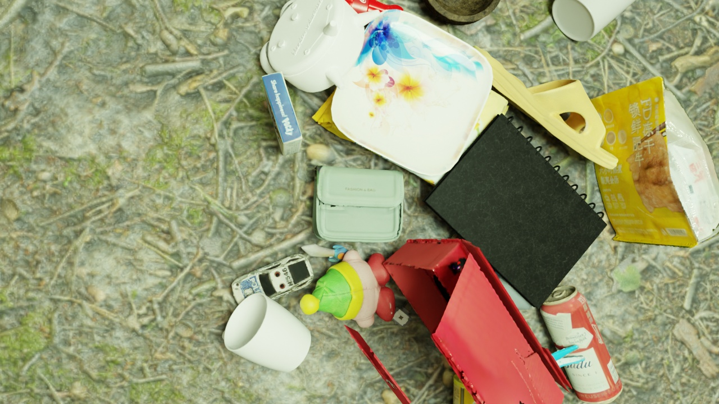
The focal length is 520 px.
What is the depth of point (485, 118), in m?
0.69
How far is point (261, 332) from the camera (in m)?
0.65
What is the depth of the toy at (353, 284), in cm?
69.6
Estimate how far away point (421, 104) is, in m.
0.68
